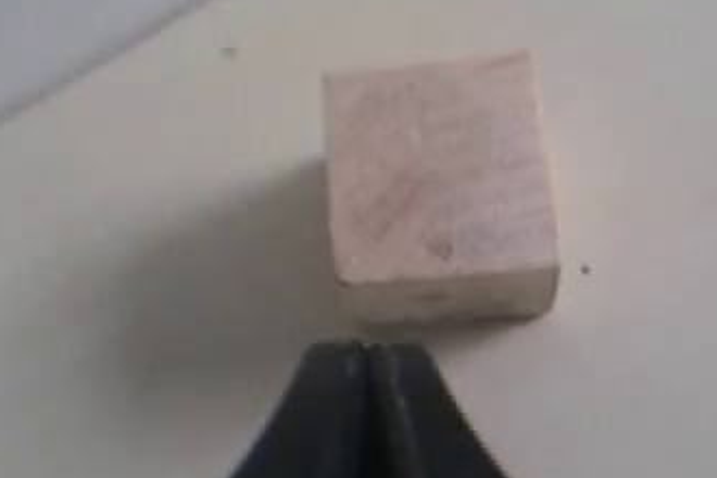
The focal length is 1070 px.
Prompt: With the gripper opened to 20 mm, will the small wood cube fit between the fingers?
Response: no

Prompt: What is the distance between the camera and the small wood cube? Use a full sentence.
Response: The distance between the lens and the small wood cube is 188 mm.

